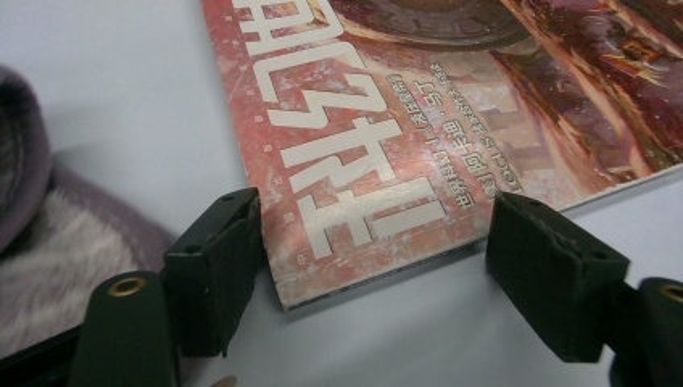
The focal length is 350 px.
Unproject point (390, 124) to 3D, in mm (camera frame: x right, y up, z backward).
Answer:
(16, 21, -109)

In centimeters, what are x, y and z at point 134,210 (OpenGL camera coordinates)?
(-6.5, -0.5, -11.1)

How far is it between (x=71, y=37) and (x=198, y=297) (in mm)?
155

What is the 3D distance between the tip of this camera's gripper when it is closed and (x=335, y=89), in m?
0.044

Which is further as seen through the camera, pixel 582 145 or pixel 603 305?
pixel 582 145

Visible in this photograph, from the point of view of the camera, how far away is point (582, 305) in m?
0.062

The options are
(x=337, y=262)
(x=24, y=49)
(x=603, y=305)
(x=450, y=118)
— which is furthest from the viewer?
(x=24, y=49)

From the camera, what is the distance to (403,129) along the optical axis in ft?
0.355

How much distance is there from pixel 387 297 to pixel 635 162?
0.084 metres

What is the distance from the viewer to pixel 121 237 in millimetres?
106

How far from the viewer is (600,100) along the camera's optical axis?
117 millimetres

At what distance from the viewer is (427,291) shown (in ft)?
0.323

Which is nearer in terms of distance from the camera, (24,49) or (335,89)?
(335,89)

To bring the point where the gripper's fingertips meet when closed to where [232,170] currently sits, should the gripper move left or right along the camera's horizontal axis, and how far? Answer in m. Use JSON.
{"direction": "left", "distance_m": 0.045}

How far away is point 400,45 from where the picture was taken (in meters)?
0.134

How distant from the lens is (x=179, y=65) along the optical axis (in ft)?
0.473

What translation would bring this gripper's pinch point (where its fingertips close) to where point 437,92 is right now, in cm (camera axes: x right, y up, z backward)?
(2.2, 4.1, -0.6)

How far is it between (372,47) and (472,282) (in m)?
0.091

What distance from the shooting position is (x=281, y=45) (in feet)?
0.437

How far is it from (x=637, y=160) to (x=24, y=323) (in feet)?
0.593

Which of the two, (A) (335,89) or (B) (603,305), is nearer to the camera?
(B) (603,305)

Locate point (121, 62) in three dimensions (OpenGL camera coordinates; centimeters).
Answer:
(-9.1, 5.5, -14.5)

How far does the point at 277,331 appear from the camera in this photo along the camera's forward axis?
0.095 metres

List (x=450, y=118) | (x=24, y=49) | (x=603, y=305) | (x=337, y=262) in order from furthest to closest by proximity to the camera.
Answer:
(x=24, y=49), (x=450, y=118), (x=337, y=262), (x=603, y=305)

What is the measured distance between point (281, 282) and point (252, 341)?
2.1 centimetres

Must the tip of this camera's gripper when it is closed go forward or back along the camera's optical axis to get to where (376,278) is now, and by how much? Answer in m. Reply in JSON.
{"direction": "back", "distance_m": 0.024}

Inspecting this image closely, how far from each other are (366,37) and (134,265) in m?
0.112
